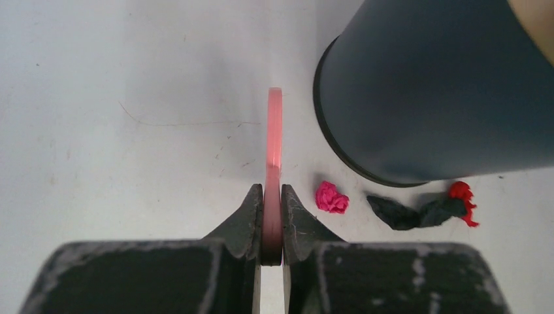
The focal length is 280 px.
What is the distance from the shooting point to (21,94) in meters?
0.302

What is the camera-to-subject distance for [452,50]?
16.1 cm

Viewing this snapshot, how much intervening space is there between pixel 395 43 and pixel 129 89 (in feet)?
0.934

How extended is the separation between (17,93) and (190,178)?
20.5 cm

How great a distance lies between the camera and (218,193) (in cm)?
32.3

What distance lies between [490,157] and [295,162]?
19.8 centimetres

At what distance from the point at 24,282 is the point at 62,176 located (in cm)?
10.8

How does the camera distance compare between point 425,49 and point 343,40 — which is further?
point 343,40

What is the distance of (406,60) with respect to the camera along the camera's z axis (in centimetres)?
19.6

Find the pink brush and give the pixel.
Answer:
(274, 130)

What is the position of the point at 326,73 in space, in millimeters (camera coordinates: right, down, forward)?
(58, -102, 337)

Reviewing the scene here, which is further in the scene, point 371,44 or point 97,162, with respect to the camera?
point 97,162

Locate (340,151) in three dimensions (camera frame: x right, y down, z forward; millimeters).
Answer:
(76, -8, 346)

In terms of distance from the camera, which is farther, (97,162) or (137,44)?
(137,44)

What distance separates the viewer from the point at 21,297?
274 millimetres

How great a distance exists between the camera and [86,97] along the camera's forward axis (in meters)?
0.313

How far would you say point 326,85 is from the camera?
1.092 feet

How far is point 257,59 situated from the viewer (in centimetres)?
35.7
